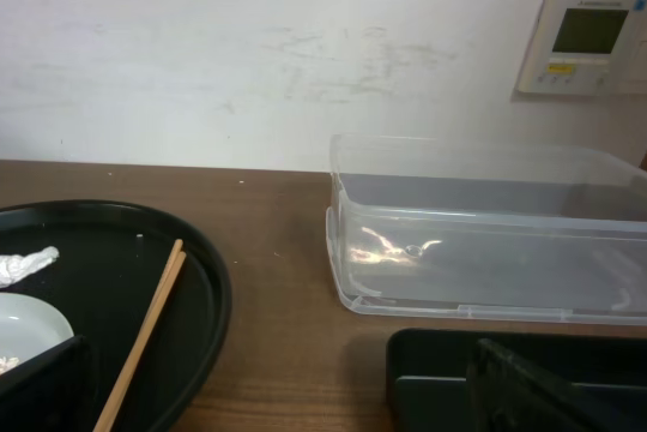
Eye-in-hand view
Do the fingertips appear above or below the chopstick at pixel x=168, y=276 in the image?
Below
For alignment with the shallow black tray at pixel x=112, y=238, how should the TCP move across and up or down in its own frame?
Left: 18.9 cm, down: 13.1 cm
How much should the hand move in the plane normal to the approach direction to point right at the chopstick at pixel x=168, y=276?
Left: 10.6 cm, down: 13.1 cm
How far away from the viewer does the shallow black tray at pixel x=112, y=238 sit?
43.0 cm
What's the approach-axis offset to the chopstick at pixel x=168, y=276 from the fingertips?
23.2 cm
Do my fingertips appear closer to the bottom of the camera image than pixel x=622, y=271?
Yes
